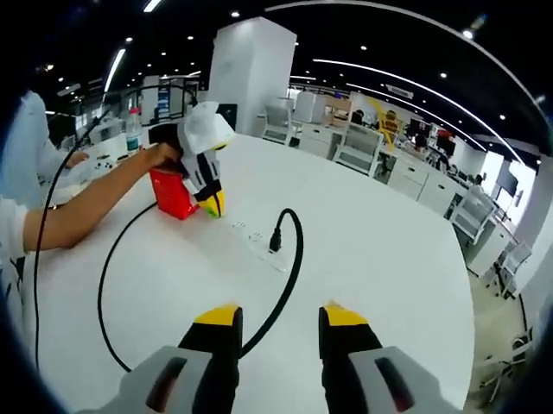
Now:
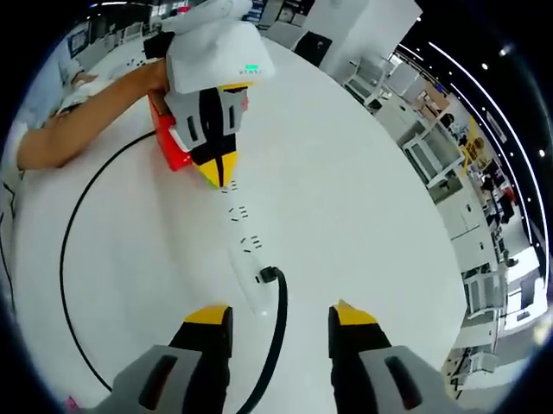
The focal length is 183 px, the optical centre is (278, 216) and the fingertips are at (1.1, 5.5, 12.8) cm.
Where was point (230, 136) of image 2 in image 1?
[217, 180]
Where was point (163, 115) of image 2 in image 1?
[175, 174]
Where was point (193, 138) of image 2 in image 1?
[200, 183]
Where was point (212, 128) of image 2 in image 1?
[207, 176]
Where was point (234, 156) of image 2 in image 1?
[223, 191]
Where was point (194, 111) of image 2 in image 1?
[196, 167]
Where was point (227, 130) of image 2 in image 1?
[214, 177]
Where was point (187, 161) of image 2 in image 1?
[190, 211]
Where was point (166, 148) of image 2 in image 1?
[174, 205]
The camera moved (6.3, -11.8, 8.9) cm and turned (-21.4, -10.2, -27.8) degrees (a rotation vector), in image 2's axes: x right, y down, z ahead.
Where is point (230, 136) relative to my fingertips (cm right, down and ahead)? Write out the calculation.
In image 1: (217, 180)
Lens distortion: small
Without the rotation = (217, 180) rotated by (21.4, 10.2, 27.8) degrees = (288, 83)
Shift in x = 288 - 230 = 58 px
Pixels from centre = 288 - 278 = 10 px
Depth = (focal length × move right - pixels from centre × move ahead) / shift = (183 × 6.3 - 10 × 8.9) / 58 = (1152.9 - 89) / 58 = 1063.9 / 58 = 18.3 cm
Right of the camera ≈ -5.4 cm
Down from the camera ≈ -8.8 cm
From the fingertips = (right, down, depth) - fingertips = (-5.4, -8.8, 18.3) - (1.1, 5.5, 12.8) = (-6.5, -14.3, 5.5) cm
Would closing now pinch that exact spot? no
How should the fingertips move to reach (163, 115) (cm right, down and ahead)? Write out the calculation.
In image 1: (175, 174)
Lens distortion: too large to triangulate
Estimated depth ≈ 13.9 cm
Right of the camera ≈ -11.8 cm
Down from the camera ≈ -10.5 cm
From the fingertips = (right, down, depth) - fingertips = (-11.8, -10.5, 13.9) - (1.1, 5.5, 12.8) = (-12.9, -16.0, 1.1) cm
Would closing now pinch that exact spot? no
